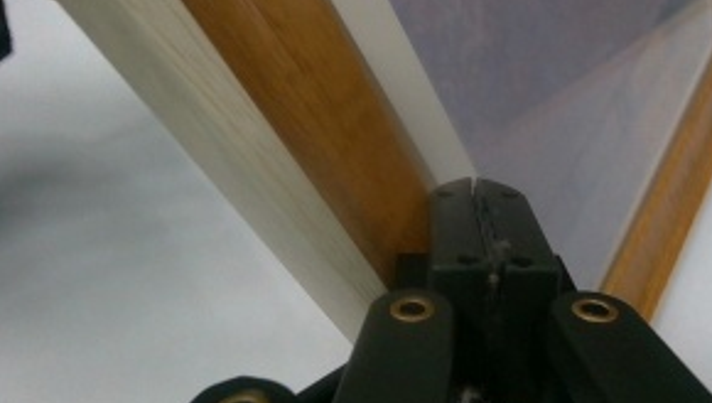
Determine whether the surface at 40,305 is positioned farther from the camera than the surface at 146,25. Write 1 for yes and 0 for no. 1
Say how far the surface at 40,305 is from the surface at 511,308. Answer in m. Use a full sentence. In the real scene, the surface at 40,305 and the surface at 511,308 are separated by 0.230 meters, point to point.
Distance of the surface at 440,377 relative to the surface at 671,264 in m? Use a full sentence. Measured point to point, the surface at 671,264 and the surface at 440,377 are 0.181 meters apart.
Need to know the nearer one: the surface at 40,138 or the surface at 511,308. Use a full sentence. Between the surface at 40,138 and the surface at 511,308, the lens is nearest to the surface at 511,308.
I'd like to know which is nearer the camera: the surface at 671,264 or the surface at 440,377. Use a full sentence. Weighing the surface at 671,264 against the surface at 440,377 for camera distance, the nearer is the surface at 440,377.
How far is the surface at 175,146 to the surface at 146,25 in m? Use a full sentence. The distance from the surface at 175,146 to the surface at 146,25 is 0.230 meters.
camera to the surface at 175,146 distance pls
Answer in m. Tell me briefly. The depth at the surface at 175,146 is 0.292 meters.
